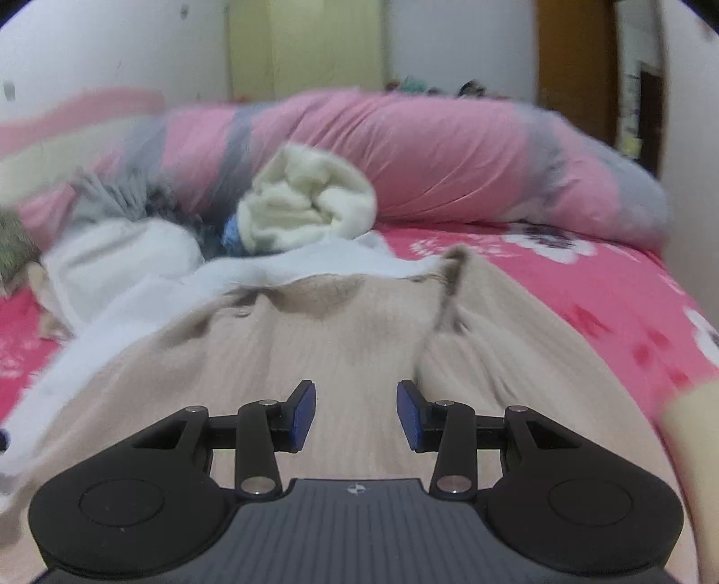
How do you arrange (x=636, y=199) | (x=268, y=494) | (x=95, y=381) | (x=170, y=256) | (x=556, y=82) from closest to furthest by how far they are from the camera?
(x=268, y=494), (x=95, y=381), (x=170, y=256), (x=636, y=199), (x=556, y=82)

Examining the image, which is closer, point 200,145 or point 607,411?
point 607,411

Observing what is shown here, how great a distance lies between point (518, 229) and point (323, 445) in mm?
647

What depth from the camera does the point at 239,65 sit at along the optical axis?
68.49 inches

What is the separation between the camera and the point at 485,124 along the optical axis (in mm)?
555

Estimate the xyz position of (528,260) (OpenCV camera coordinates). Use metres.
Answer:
(0.316, -0.086, 0.567)

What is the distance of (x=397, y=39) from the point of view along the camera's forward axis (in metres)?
1.76

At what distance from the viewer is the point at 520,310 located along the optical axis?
1.137 ft

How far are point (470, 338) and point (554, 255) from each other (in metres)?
0.40

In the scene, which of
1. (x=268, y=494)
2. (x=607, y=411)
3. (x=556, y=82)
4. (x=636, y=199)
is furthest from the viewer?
(x=556, y=82)

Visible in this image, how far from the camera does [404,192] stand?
2.041ft

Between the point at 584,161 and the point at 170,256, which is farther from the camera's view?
the point at 584,161

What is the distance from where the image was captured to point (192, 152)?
1.934ft

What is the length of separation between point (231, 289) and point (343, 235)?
20.2cm

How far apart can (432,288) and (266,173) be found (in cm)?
35.2

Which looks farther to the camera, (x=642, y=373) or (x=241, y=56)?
(x=241, y=56)

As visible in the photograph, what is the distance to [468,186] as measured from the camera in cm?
60.3

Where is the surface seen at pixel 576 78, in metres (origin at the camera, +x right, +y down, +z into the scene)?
(1.427, -1.492, 1.460)

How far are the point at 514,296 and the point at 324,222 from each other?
12.40 inches

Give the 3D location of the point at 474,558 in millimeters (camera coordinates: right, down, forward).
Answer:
(18, 38, 39)

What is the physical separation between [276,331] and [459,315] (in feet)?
0.69

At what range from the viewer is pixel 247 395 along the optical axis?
0.30 metres

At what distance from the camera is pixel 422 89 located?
1.87m
